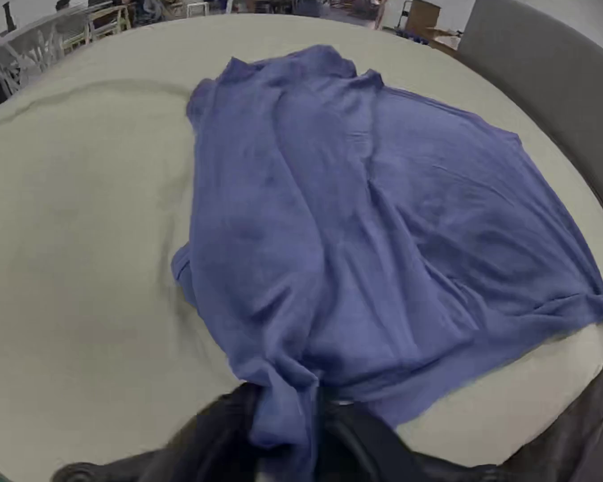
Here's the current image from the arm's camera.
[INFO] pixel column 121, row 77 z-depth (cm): 30.5
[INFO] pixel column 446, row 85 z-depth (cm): 49.3
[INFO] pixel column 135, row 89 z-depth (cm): 27.1
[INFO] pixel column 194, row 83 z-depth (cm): 28.1
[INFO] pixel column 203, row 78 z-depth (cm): 29.4
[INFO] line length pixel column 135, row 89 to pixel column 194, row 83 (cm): 9.2
